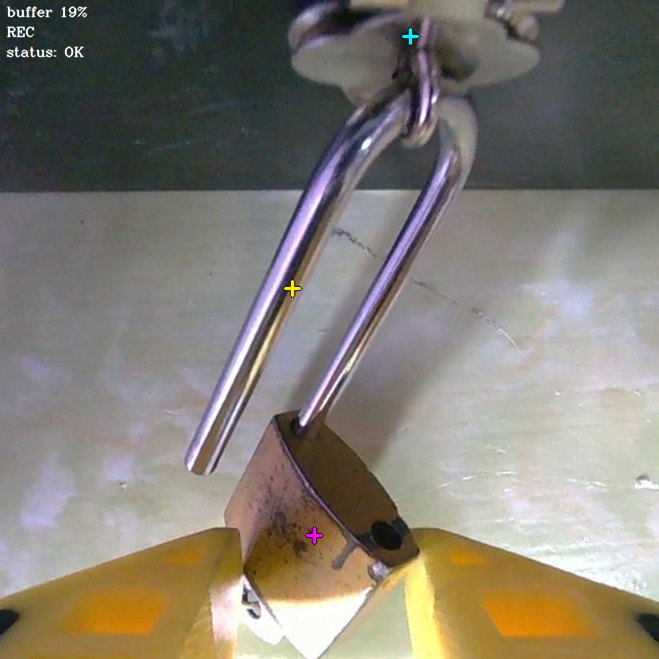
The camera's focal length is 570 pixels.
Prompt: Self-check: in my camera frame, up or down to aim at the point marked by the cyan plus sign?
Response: up

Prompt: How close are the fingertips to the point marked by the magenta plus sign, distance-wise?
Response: 1.4 centimetres

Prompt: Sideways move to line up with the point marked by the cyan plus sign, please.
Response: right: 0.9 centimetres

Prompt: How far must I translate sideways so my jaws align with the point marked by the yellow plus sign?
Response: left: 0.4 centimetres

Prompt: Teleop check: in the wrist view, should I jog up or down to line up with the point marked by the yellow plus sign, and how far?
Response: up: 4.4 centimetres

